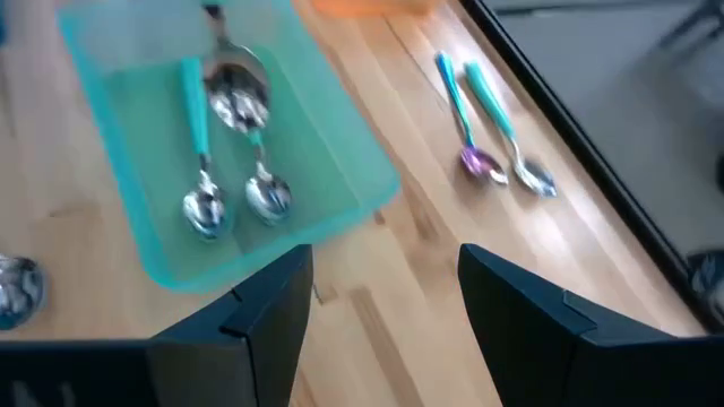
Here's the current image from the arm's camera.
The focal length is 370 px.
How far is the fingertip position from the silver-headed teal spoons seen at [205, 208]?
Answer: The distance separating the silver-headed teal spoons seen at [205, 208] from the fingertips is 9.1 inches.
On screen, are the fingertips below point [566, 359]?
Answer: No.
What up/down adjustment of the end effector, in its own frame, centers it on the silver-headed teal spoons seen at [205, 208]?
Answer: The up/down offset of the silver-headed teal spoons seen at [205, 208] from the tool axis, in the end effector's frame, is 2.1 inches down.
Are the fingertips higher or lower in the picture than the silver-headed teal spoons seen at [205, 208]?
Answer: The fingertips are lower in the picture.
